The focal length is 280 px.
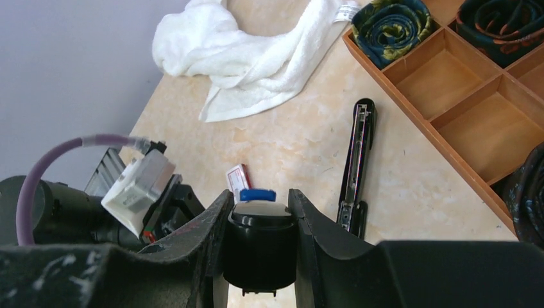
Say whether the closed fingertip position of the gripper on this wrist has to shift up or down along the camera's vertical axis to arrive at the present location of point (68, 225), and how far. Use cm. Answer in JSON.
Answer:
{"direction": "down", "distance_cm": 4.1}

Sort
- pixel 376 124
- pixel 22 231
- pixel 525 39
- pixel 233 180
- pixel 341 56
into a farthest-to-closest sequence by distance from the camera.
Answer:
1. pixel 233 180
2. pixel 341 56
3. pixel 376 124
4. pixel 525 39
5. pixel 22 231

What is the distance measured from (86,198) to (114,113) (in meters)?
0.523

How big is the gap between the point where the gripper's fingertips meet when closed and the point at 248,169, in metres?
0.334

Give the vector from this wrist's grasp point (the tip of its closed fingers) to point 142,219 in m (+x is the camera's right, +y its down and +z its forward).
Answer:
(-0.110, 0.036, 0.094)

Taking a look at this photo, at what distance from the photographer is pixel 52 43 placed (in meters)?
0.561

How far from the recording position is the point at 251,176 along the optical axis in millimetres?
474

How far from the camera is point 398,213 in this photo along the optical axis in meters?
0.341

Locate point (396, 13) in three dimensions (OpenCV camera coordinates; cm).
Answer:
(15.8, -18.1, 34.8)

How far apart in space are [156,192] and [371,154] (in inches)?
10.88

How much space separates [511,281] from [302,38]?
44.7 cm

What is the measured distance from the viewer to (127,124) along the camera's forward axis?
751 mm

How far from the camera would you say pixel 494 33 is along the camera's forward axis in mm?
290

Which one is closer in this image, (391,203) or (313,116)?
(391,203)

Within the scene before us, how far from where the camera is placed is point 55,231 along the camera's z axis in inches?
9.19

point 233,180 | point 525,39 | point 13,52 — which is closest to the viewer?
point 525,39

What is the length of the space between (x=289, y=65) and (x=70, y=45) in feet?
1.594

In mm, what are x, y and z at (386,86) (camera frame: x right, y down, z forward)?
(143, -86, 346)

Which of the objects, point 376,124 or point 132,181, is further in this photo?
point 376,124

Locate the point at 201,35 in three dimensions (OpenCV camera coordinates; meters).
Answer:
(-0.154, -0.261, 0.598)

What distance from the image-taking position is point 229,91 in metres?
0.528

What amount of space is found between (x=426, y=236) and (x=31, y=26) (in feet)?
2.485

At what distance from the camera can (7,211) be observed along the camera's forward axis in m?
0.217

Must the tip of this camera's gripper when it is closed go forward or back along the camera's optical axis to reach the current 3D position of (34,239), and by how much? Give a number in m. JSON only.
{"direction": "forward", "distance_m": 0.067}

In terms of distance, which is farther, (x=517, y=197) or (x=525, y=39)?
(x=525, y=39)

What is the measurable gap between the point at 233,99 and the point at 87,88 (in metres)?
0.382

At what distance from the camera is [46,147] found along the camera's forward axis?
650 millimetres
